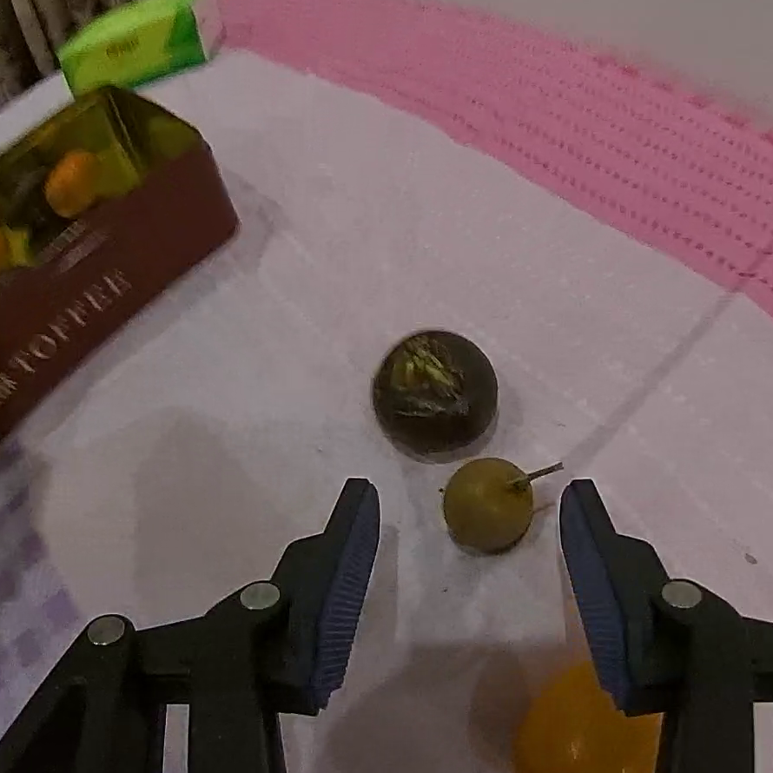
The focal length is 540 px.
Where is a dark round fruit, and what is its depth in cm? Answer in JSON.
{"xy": [435, 403], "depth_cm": 14.5}
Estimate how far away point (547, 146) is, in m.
0.248
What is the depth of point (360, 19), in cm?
37.4
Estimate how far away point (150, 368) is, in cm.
17.8
